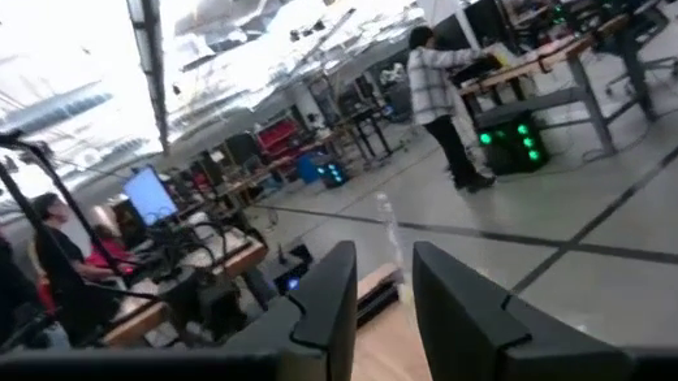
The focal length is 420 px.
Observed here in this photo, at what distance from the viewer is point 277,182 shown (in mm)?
6160

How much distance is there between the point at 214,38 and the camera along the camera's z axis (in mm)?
5107

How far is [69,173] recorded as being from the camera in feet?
15.777

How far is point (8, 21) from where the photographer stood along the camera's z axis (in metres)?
3.253

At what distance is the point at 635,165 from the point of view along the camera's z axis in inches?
107.14

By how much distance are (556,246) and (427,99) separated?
1.766 metres

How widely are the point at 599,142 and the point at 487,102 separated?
1117 mm

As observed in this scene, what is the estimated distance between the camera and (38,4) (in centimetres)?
324.3

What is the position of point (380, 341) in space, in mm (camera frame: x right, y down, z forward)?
(74, 268, 747)

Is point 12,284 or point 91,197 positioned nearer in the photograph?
point 12,284

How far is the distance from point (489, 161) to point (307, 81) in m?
2.773

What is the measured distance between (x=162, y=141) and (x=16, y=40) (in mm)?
1966

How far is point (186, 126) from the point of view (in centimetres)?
535.4

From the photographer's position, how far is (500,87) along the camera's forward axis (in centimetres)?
389.0

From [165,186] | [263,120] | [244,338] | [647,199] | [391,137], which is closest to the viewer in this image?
[244,338]

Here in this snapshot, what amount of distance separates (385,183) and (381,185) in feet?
0.208

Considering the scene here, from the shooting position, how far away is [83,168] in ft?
15.923

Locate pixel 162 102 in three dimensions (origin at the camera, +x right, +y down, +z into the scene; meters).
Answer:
(-2.027, -1.016, 4.874)

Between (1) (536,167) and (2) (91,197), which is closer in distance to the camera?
(1) (536,167)

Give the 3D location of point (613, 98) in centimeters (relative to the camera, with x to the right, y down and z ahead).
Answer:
(235.4, -79.2, 352.7)

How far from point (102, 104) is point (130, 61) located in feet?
1.961

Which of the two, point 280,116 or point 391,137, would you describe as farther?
point 391,137

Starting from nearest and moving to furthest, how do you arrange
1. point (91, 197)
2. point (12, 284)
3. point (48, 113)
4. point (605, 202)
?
point (12, 284), point (605, 202), point (48, 113), point (91, 197)
